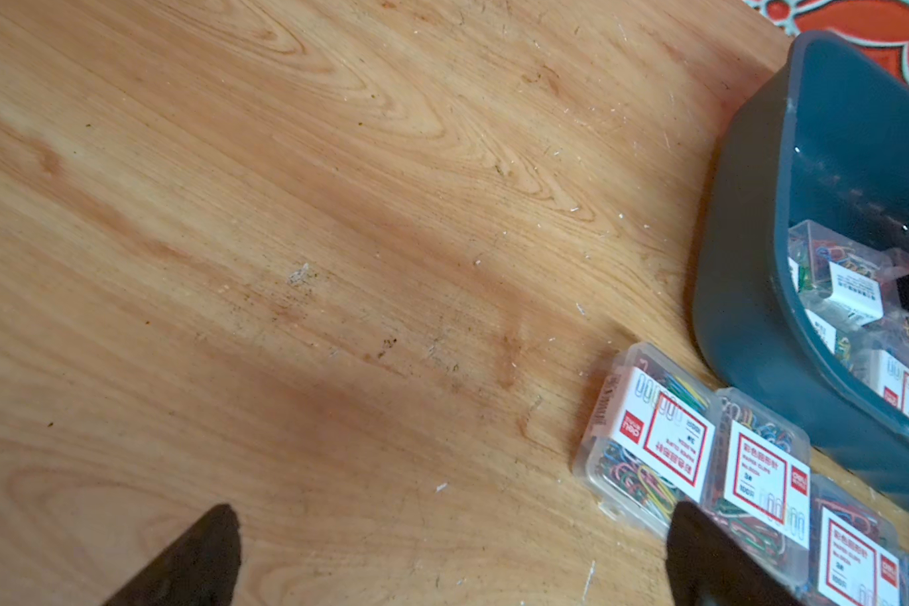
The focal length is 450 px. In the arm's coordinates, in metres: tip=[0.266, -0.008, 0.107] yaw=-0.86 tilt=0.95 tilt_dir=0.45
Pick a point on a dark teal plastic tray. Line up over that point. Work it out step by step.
Dark teal plastic tray: pixel (840, 152)
Where the gripper would land: (374, 514)
Offset right in the picture ≈ 0.332 m
Offset up in the picture ≈ 0.225 m
Picture right, in the arm's axes = (cos(yaw), sin(yaw)) = (cos(-0.86), sin(-0.86)) = (0.652, -0.758)
Picture up, in the arm's axes = (-sin(yaw), cos(yaw)) = (0.758, 0.652)
Move = offset right × picture right + offset up × picture up = 0.332 × (0.652, -0.758) + 0.225 × (0.758, 0.652) = (0.387, -0.105) m
New position = tip + move = (0.266, -0.008) + (0.387, -0.105) = (0.653, -0.113) m
Length of the move = √(0.387² + (-0.105)²) = 0.401 m
Lined up already (within 0.02 m)? 0.401 ≥ 0.02, so no
